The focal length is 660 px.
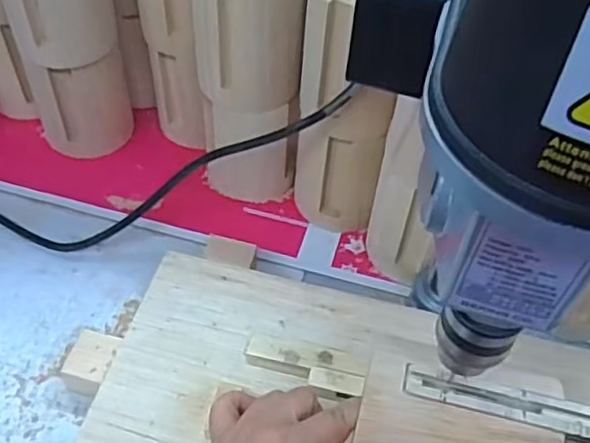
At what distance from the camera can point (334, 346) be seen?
0.437m

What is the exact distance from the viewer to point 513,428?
319 millimetres

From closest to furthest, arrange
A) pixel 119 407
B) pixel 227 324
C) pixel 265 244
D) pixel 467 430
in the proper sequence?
1. pixel 467 430
2. pixel 119 407
3. pixel 227 324
4. pixel 265 244

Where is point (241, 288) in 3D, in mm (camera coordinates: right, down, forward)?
(-38, 49, 469)

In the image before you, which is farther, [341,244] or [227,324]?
[341,244]

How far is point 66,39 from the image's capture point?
1.641ft

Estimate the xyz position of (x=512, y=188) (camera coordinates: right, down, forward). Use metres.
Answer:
(0.056, -0.008, 0.171)

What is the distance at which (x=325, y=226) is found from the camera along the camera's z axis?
1.806 ft

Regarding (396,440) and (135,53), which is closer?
(396,440)

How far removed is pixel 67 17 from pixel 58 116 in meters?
0.103

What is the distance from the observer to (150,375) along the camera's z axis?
42.1cm

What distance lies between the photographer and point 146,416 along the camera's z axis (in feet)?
1.318

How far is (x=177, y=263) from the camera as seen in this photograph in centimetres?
48.7

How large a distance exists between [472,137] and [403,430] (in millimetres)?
195

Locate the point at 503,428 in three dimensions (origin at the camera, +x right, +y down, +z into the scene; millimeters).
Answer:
(103, 103, 320)

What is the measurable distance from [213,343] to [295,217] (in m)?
0.160

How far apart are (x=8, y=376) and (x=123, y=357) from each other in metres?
0.089

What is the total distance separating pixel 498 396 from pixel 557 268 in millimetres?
132

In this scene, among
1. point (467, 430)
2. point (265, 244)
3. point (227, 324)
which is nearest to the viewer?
point (467, 430)

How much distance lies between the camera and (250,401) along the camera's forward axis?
0.389m

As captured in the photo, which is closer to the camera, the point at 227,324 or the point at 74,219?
the point at 227,324

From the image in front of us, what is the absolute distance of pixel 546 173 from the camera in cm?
16.4

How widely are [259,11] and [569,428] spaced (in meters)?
0.310
